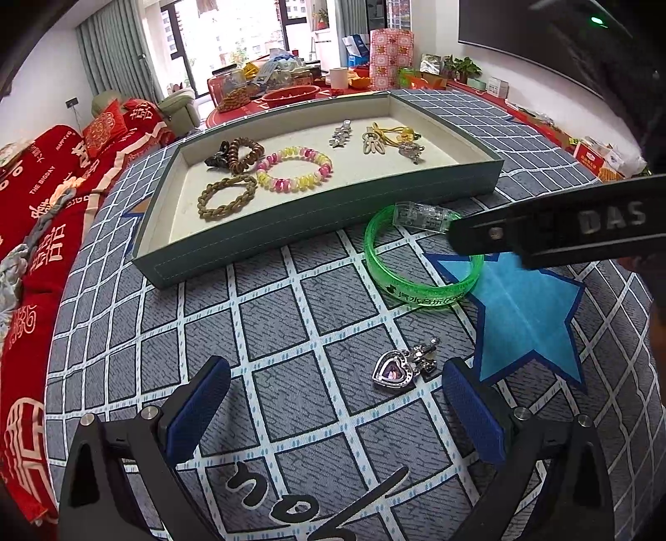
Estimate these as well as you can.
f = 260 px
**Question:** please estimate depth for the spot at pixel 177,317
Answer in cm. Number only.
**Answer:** 14.2

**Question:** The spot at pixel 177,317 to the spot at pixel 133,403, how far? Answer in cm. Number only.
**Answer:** 6.6

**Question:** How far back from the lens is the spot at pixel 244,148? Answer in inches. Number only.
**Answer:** 10.4

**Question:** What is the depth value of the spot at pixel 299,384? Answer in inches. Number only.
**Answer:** 4.6

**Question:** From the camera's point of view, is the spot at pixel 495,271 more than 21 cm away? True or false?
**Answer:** False.

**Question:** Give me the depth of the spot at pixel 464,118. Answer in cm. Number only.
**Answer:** 30.8

